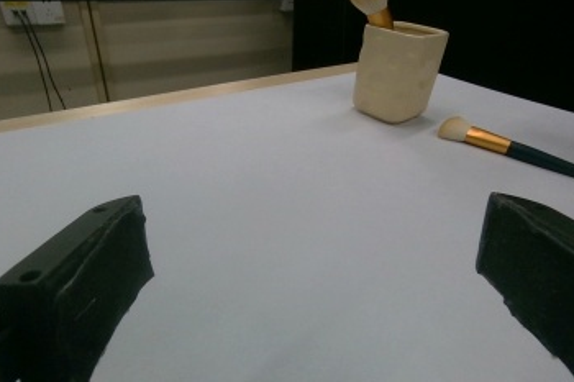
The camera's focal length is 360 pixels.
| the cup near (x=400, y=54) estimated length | 133 millimetres |
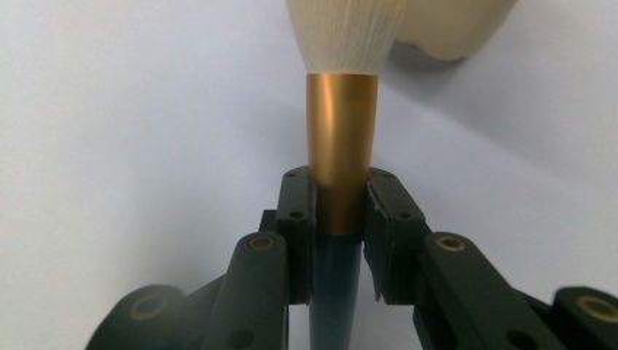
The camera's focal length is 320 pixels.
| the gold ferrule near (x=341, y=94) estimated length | 43 millimetres |
